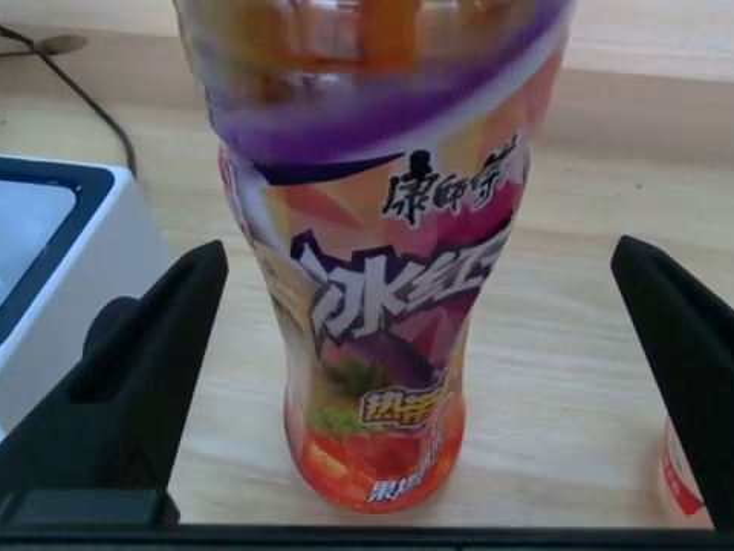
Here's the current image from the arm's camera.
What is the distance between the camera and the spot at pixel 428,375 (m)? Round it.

0.12m

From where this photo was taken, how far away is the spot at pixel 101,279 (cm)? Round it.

20cm

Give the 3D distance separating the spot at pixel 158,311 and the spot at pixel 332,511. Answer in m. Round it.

0.13m

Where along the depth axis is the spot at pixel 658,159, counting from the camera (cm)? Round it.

33cm

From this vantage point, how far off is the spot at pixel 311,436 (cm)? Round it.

15cm

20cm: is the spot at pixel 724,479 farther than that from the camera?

no

